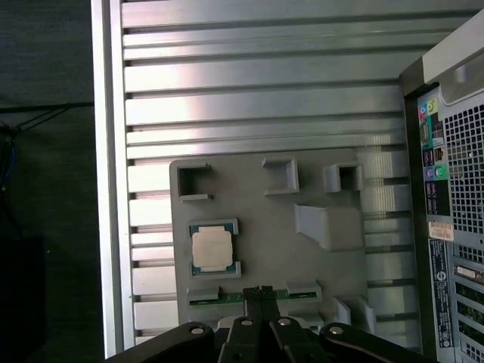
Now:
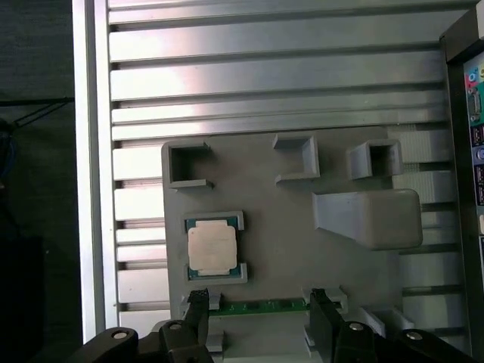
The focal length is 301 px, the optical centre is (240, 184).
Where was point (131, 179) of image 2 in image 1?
[143, 191]
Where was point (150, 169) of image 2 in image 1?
[159, 183]
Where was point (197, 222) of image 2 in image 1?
[199, 228]
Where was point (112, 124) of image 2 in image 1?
[127, 145]
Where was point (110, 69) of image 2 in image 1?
[125, 98]
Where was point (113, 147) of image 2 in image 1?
[127, 165]
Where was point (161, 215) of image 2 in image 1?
[169, 222]
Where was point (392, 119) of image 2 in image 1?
[360, 142]
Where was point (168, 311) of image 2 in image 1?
[175, 301]
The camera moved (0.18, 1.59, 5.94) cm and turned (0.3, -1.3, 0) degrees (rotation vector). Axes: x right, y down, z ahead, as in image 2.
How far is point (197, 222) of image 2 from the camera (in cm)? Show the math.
In image 1: (199, 228)
Lens distortion: small
Without the rotation = (199, 228) rotated by (-0.3, 1.3, 0) degrees = (206, 229)
Shift in x = 206 - 197 = 9 px, too small to triangulate
Depth ≈ 27.1 cm
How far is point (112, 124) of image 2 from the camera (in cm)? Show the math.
In image 1: (127, 145)
Lens distortion: small
Without the rotation = (127, 145) rotated by (-0.3, 1.3, 0) degrees = (135, 147)
Shift in x = 135 - 112 = 23 px
Pixels from centre = 135 - 240 = -105 px
Depth = (focal length * move right - pixels from centre * move ahead) / shift = (301 * 0.18 - (-105) * 5.94) / 23 = (54.18 - (-623.7)) / 23 = 677.88 / 23 = 29.5 cm
